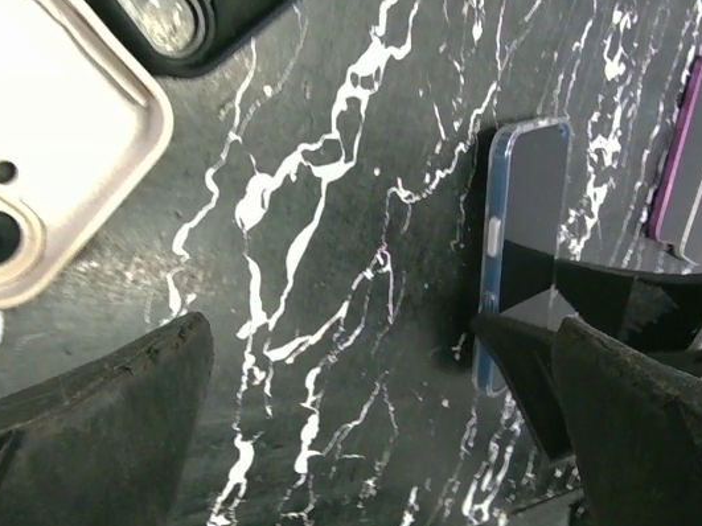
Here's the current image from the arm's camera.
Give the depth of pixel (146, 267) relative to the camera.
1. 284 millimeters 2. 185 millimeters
2
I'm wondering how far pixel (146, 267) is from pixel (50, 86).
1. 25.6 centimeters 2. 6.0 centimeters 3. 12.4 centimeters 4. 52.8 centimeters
2
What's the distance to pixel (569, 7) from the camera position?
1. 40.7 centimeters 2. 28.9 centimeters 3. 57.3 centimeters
2
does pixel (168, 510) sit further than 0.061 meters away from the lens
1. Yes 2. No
1
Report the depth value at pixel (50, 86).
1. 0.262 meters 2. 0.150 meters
2
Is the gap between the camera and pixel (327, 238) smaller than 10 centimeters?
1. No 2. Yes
1
